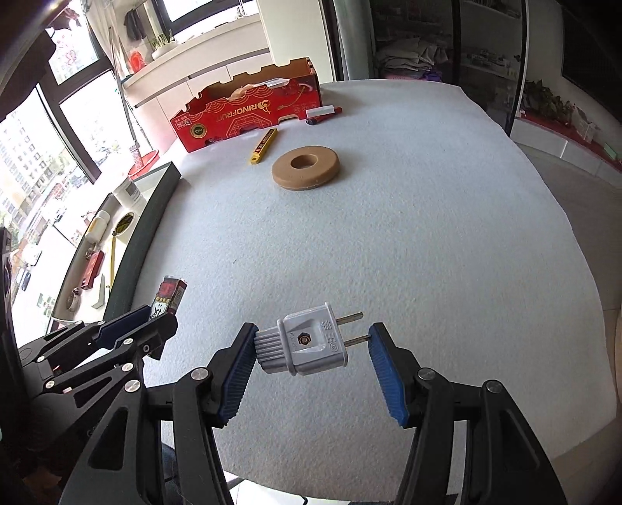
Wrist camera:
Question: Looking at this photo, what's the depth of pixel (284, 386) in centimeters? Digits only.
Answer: 16.1

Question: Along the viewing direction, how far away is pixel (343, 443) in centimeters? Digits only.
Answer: 13.2

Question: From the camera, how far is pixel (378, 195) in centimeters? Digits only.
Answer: 24.7

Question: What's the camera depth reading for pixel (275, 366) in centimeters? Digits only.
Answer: 10.1

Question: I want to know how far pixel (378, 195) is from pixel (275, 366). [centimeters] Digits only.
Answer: 20.9

